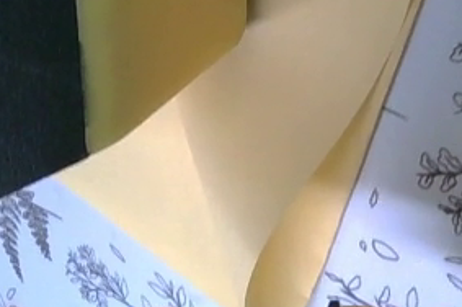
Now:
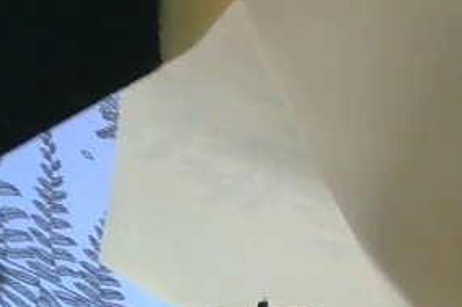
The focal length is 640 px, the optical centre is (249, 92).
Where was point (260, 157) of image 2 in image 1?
hidden
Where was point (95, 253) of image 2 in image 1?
hidden
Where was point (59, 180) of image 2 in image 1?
out of view
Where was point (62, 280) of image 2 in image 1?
out of view
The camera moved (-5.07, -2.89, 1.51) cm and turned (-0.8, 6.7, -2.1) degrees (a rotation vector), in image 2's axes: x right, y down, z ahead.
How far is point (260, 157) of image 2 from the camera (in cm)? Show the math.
Same point in image 1: hidden, so can't triangulate
Depth by eye ~ 12.2 cm
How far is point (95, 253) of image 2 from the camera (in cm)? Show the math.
Same point in image 1: hidden, so can't triangulate
Depth by eye ~ 15.3 cm
